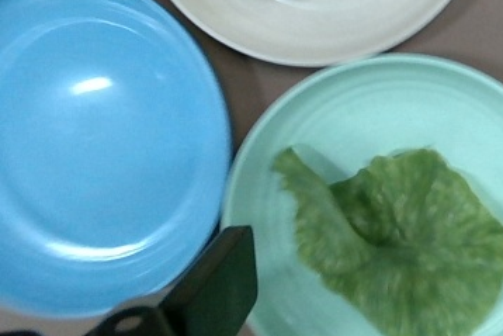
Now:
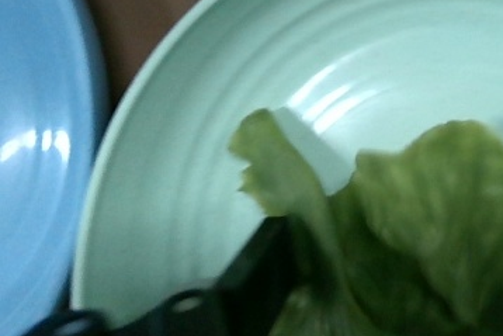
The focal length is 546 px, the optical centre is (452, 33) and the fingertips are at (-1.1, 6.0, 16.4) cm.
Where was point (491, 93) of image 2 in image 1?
[435, 136]
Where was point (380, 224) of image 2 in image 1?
[375, 192]
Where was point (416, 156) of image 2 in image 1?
[403, 161]
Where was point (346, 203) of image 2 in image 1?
[356, 182]
